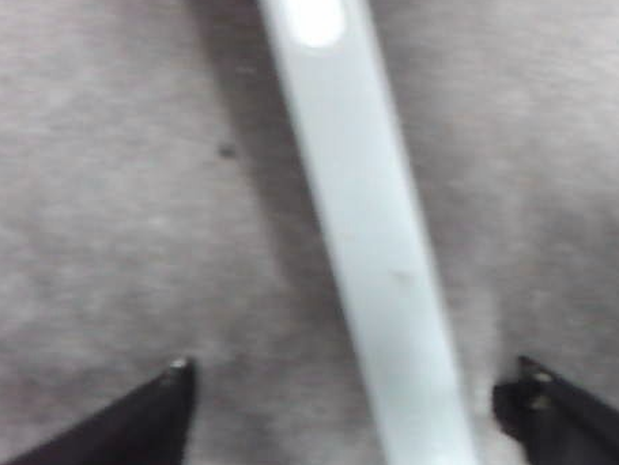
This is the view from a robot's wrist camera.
<question>Find out if pixel <30, 409> is farther than 60 mm from the camera</question>
<answer>Yes</answer>
<question>Tell me the distance between the camera and the handle at <365, 229>.</question>
<answer>124 mm</answer>
<question>i need the depth for pixel <75, 348></question>
<answer>136 mm</answer>
<question>Distance of pixel <460, 148> relative to the handle at <365, 229>?</question>
<answer>31 mm</answer>
<question>So how far away from us is pixel <142, 248> in this picture?</question>
<answer>137 mm</answer>
<question>Estimate how far from the lens pixel <596, 259> is.</question>
<answer>132 mm</answer>
<question>What's the distance to pixel <90, 265> from the camera position?</question>
<answer>138 mm</answer>
<question>What's the camera's distance to pixel <407, 269>?</question>
<answer>122 mm</answer>
